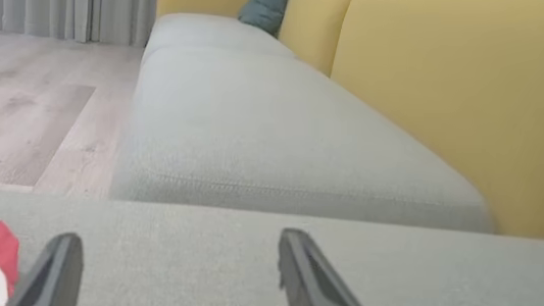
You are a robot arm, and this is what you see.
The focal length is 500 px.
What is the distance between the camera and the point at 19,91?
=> 83.9 in
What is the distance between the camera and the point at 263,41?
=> 82.9 in
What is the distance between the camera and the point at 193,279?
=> 14.4 in
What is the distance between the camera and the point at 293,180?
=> 28.5 in
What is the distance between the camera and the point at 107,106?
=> 83.3 in
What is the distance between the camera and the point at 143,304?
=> 12.9 in
